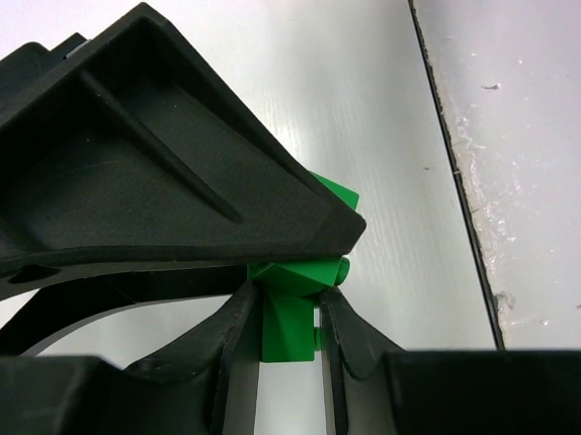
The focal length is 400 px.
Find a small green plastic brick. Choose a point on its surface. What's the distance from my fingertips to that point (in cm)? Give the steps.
Where the fingertips would meet: pixel (291, 292), depth ≈ 14.9 cm
Small green plastic brick: pixel (288, 316), depth ≈ 14.0 cm
Ahead = object depth − fingertip depth = 14.0 − 14.9 = -0.9 cm
Right of the fingertips ≈ -0.1 cm
Down from the fingertips ≈ 0.7 cm
Total distance = √(ahead² + right² + down²) = √((-0.9)² + (-0.1)² + 0.7²) = 1.1 cm
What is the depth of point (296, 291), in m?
0.13
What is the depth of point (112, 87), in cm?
9.6
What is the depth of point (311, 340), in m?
0.14
